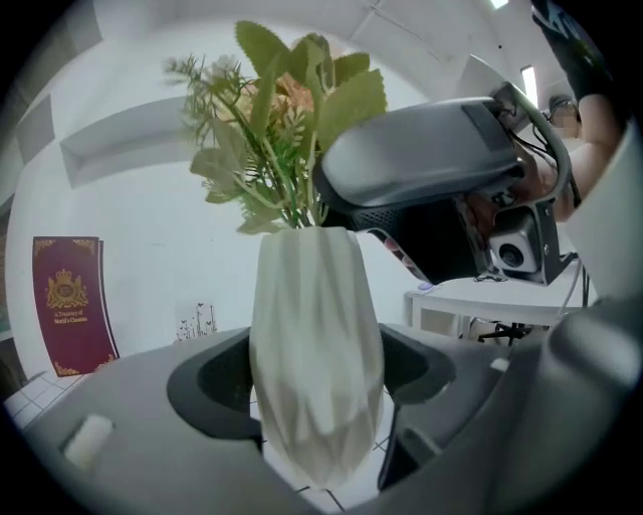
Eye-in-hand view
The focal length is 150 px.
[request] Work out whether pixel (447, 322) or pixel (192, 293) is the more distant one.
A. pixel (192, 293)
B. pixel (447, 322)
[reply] B. pixel (447, 322)
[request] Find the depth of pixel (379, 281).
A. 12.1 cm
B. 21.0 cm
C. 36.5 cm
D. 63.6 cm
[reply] D. 63.6 cm
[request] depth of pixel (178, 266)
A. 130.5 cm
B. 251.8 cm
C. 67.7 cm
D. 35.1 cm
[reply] D. 35.1 cm
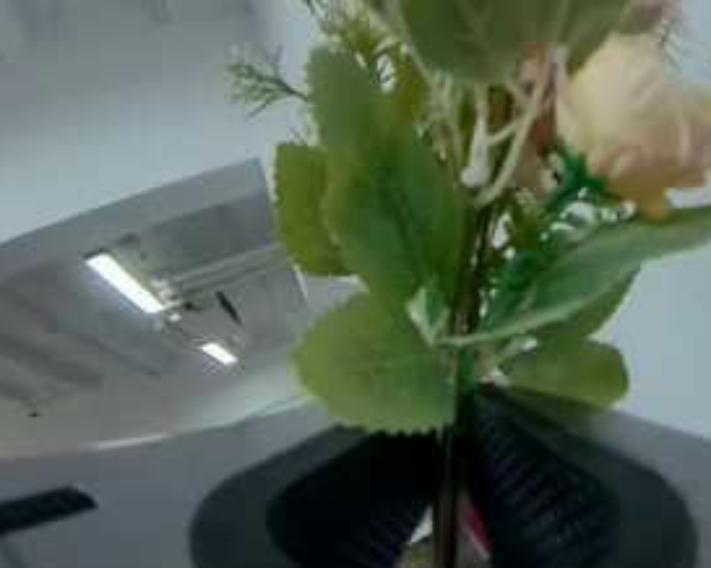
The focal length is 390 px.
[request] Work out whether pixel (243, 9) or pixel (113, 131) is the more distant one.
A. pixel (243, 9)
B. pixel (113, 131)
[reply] A. pixel (243, 9)
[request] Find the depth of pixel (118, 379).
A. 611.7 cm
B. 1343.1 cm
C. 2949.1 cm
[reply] A. 611.7 cm
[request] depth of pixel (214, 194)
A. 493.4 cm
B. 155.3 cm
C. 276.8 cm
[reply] B. 155.3 cm
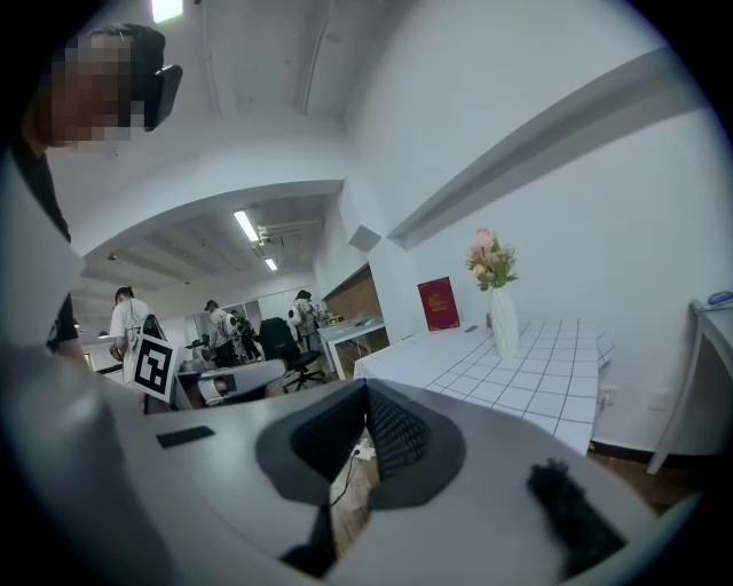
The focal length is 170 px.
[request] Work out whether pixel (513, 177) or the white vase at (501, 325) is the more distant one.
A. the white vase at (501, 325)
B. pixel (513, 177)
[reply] B. pixel (513, 177)
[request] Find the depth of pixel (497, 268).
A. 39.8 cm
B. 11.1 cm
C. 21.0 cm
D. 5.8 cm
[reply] A. 39.8 cm
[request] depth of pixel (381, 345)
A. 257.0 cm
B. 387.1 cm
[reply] A. 257.0 cm
